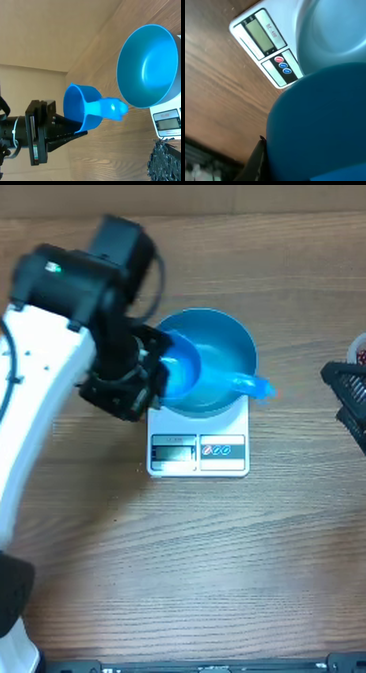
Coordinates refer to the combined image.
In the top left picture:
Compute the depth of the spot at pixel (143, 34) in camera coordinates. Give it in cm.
The spot at pixel (143, 34) sits 35.8cm from the camera.

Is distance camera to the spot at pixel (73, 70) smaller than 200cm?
yes

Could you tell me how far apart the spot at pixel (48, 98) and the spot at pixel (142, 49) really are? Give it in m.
A straight line from the spot at pixel (48, 98) to the spot at pixel (142, 49) would be 0.740m long.

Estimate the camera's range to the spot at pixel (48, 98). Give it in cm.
The distance between the lens and the spot at pixel (48, 98) is 100.7cm.

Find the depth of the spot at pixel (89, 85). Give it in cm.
The depth of the spot at pixel (89, 85) is 77.7cm.

